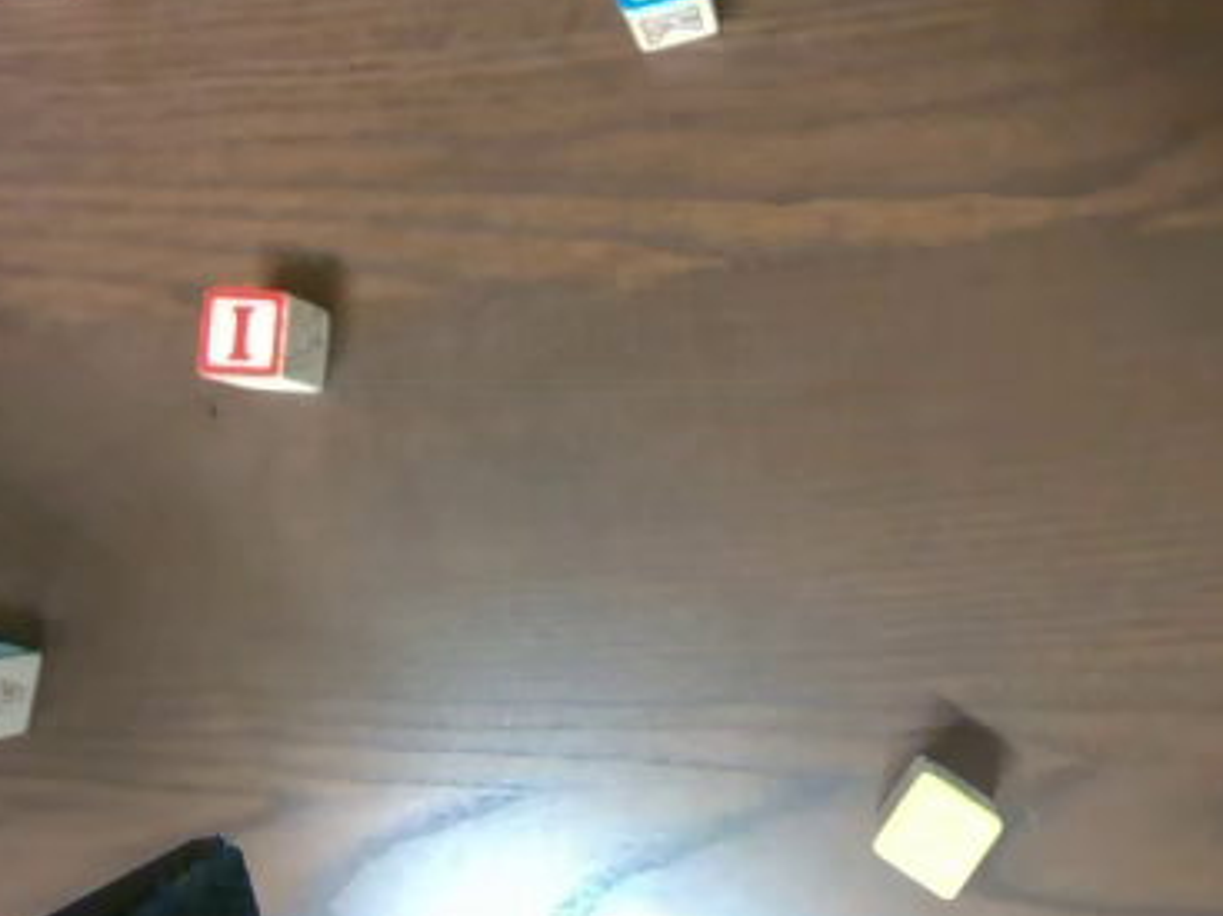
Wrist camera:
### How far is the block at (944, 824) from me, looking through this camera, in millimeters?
I'd estimate 337mm.

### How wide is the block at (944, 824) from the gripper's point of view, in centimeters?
3.4cm, roughly.

